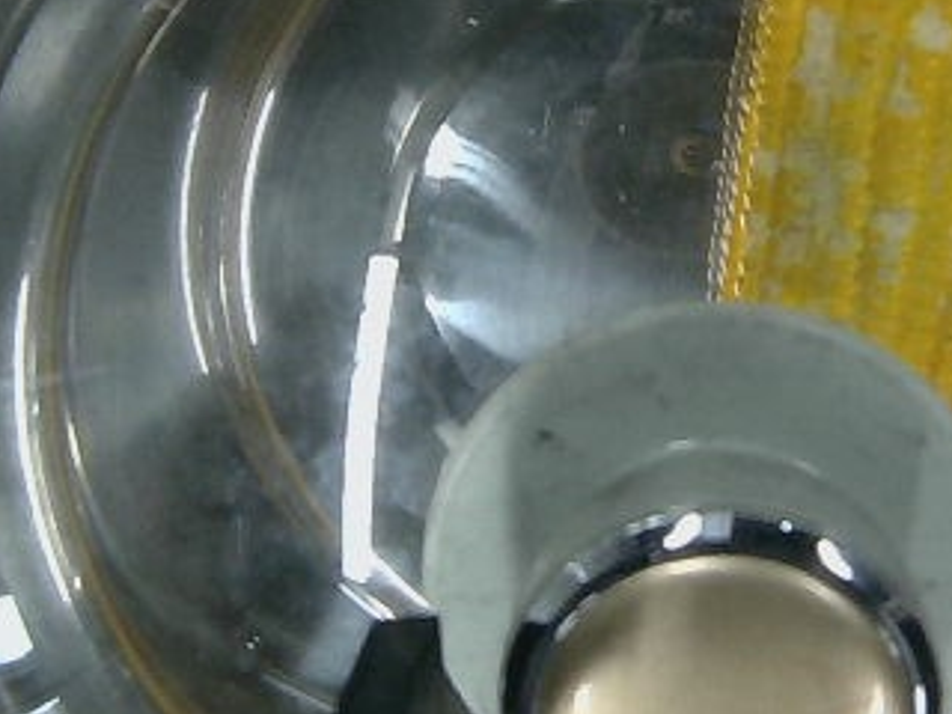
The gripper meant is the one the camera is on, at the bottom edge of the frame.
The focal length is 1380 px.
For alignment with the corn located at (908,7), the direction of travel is right.
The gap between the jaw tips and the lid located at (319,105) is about 14.4 cm.
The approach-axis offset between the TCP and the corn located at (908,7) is 6.6 cm.
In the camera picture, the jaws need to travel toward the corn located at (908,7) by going up.
